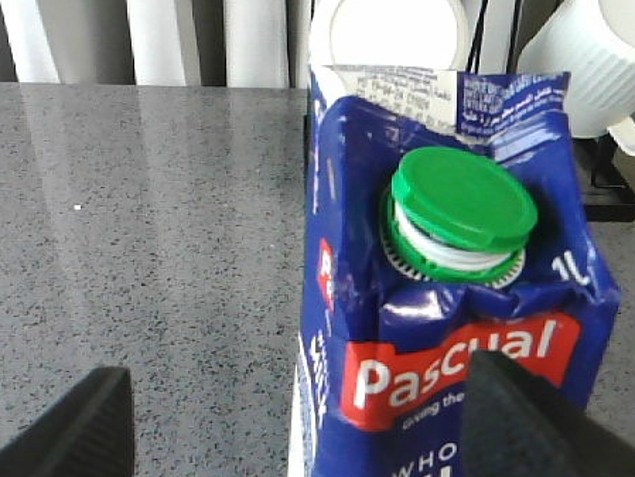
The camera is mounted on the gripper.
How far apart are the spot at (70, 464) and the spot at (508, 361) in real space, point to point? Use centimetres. 6.4
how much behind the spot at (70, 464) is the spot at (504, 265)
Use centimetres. 5.5
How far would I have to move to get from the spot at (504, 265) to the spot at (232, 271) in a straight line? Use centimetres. 29.9
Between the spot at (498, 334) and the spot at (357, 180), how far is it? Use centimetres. 4.3
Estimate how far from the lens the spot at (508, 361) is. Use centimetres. 10.7
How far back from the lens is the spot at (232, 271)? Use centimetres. 42.3
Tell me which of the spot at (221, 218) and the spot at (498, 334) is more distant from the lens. spot at (221, 218)
